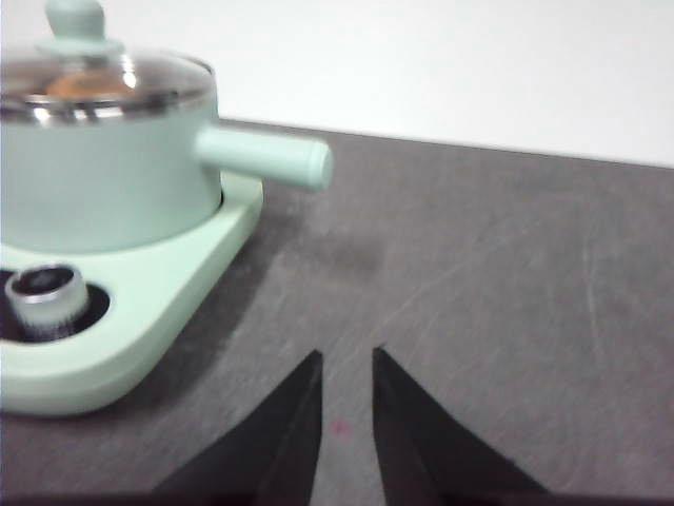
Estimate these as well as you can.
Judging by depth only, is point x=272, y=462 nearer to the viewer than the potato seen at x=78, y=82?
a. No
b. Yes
b
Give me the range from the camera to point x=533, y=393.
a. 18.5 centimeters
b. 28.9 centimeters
b
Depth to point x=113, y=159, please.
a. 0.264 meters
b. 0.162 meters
a
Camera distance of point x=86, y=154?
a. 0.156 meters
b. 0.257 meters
b
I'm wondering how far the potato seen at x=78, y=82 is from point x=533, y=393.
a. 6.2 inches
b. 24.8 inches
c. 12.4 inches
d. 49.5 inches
c
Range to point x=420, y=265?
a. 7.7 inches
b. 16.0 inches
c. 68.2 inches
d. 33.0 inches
b
